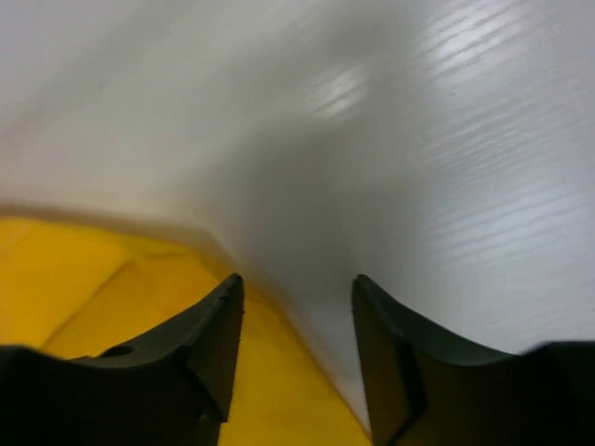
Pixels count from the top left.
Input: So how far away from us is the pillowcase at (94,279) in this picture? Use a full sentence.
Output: The z-distance from the camera to the pillowcase at (94,279) is 0.171 metres.
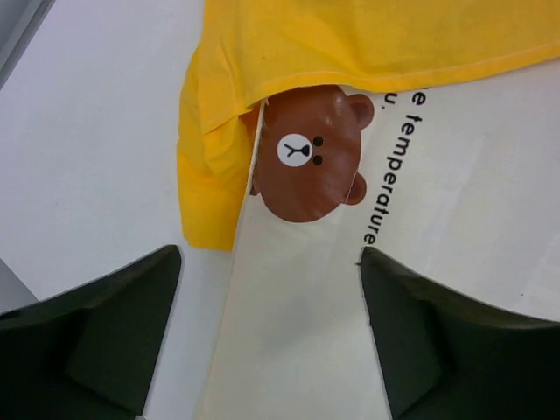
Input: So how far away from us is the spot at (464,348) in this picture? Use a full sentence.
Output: The z-distance from the camera to the spot at (464,348) is 0.066 metres.
